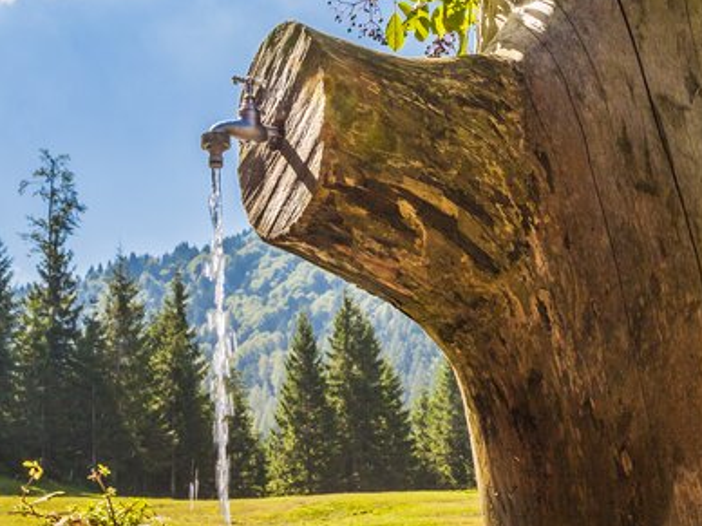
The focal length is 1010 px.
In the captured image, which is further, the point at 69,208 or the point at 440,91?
the point at 69,208

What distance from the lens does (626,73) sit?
2.35 metres

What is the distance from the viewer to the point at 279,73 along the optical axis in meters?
2.22

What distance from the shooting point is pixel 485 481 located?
2.54 meters

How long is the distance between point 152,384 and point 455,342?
57.0 m

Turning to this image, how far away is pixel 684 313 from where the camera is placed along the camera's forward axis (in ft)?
7.37

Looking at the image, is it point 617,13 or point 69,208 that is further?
point 69,208

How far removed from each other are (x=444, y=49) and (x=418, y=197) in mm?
1363

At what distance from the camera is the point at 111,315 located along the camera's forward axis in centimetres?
6194

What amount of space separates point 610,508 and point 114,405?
57.2 metres

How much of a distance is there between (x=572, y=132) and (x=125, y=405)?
5687 cm

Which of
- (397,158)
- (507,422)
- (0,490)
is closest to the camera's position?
(397,158)

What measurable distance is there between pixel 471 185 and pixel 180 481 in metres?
57.7

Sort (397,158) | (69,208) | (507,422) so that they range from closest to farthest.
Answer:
(397,158), (507,422), (69,208)

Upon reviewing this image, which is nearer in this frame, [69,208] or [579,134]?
[579,134]

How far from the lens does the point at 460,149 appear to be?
2.12m

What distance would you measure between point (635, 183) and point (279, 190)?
32.0 inches

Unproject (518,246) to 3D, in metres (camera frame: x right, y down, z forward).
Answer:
(0.37, -0.04, 2.22)

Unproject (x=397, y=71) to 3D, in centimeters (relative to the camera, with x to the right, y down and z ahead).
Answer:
(10, -41, 210)

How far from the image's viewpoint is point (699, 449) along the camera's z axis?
2.24m

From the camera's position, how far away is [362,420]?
60120 mm

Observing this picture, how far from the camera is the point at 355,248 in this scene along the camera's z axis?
212cm

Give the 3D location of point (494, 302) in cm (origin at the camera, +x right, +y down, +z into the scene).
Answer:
(33, 9, 225)
